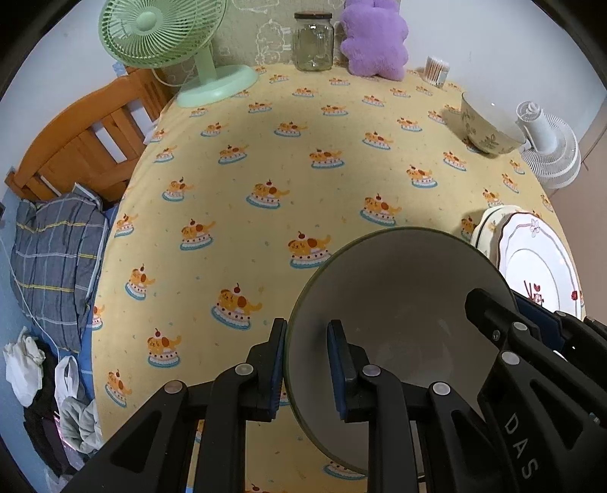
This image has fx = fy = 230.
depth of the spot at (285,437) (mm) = 147
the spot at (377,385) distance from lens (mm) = 69
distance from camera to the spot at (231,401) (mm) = 60
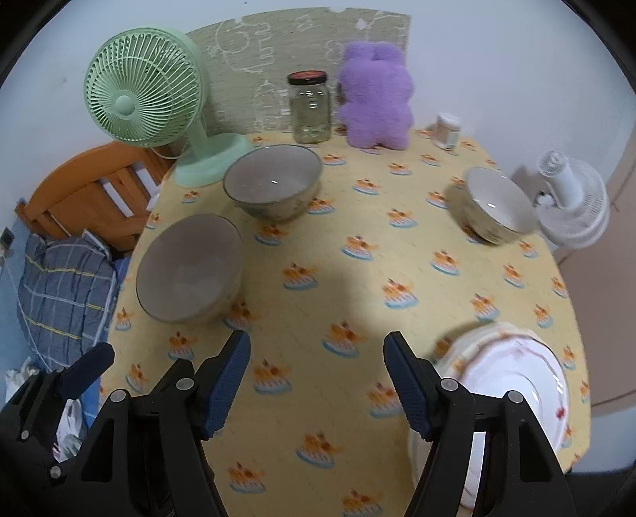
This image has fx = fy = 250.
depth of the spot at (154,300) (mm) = 212
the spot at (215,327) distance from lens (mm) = 258
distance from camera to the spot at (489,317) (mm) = 241
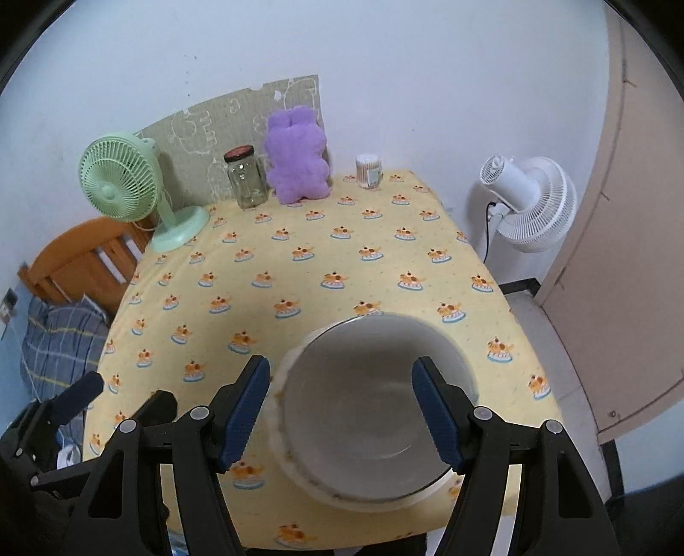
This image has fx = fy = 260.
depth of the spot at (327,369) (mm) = 186
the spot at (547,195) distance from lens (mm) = 479
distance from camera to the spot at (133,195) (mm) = 364
